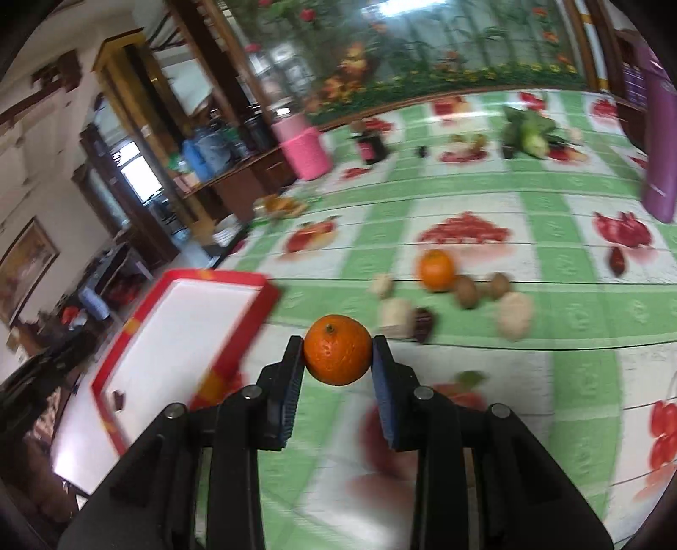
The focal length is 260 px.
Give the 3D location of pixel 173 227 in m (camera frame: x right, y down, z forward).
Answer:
(-2.850, -0.904, 3.872)

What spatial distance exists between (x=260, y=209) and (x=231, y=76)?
1.527 m

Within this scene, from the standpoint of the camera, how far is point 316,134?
1.544ft

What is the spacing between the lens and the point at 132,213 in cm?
270.3

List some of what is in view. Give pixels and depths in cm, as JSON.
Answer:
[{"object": "dark date", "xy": [423, 324], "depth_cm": 17.0}, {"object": "tray", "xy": [182, 322], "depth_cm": 31.3}]

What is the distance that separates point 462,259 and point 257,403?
0.205 meters

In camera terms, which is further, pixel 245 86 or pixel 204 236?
pixel 204 236

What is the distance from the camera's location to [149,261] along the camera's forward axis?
10.963 ft

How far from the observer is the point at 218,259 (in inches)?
16.40

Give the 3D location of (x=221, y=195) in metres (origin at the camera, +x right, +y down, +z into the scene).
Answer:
(-0.795, -0.581, 1.634)

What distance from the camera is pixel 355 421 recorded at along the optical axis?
152mm

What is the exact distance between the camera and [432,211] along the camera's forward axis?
0.914 ft

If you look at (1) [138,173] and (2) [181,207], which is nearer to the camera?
(2) [181,207]

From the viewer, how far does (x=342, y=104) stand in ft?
3.770

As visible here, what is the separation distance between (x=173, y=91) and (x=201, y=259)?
1825 millimetres

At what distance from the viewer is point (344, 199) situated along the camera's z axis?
0.392 metres

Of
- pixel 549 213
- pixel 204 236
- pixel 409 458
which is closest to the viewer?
pixel 409 458

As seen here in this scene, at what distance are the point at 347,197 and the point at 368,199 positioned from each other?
0.045 meters
